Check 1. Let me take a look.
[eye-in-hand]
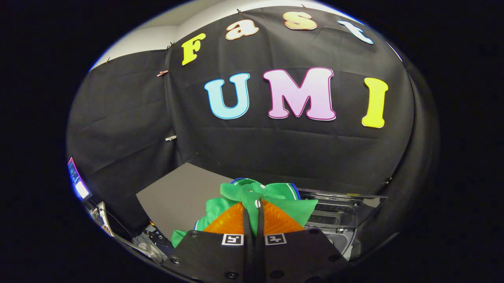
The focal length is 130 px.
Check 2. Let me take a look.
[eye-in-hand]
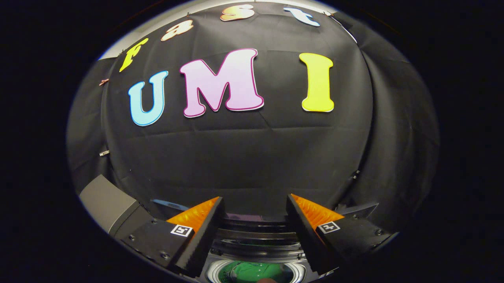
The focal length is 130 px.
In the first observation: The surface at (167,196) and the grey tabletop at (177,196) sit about 0.053 meters from each other.
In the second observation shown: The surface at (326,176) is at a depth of 0.643 meters.
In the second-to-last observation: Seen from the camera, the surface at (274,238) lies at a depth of 0.063 meters.
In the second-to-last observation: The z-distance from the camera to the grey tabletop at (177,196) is 0.375 meters.
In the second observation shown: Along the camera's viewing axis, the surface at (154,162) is 0.615 meters out.
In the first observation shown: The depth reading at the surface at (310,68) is 0.511 meters.
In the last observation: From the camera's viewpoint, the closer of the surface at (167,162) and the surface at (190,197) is the surface at (167,162).
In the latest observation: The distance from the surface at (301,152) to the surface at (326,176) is 0.250 meters.
